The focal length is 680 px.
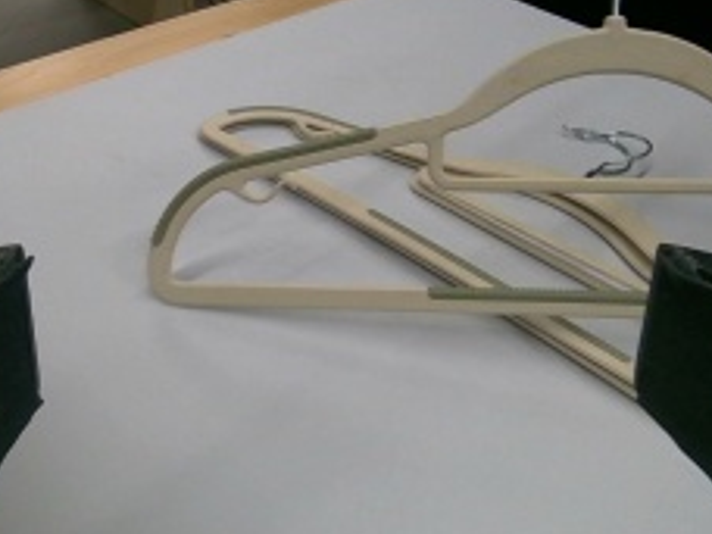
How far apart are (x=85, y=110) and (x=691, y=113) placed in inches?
17.32

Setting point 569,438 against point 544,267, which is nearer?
point 569,438

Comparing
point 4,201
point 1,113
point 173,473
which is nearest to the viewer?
point 173,473

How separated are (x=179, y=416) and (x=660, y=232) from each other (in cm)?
29.5

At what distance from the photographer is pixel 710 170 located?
1.557 ft

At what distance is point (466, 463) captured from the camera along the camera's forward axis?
11.24 inches

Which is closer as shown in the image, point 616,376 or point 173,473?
point 173,473

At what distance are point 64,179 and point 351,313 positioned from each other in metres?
0.19

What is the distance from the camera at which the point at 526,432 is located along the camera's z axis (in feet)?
0.99

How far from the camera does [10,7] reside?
6.042 feet

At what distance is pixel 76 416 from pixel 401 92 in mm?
336

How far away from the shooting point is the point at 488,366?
325 millimetres

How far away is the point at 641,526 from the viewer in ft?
0.91

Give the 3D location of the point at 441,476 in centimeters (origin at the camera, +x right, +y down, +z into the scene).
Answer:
(3.3, 8.3, 27.9)

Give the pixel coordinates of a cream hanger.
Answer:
(601,48)

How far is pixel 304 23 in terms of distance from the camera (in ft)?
1.89

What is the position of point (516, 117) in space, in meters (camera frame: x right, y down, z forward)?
(0.113, -0.108, 0.498)

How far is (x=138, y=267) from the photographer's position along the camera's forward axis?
340mm
